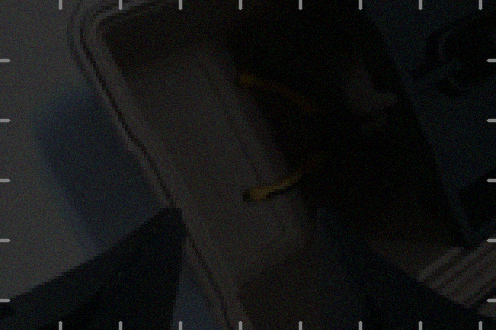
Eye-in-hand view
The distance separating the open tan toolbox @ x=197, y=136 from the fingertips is 28.7 centimetres.
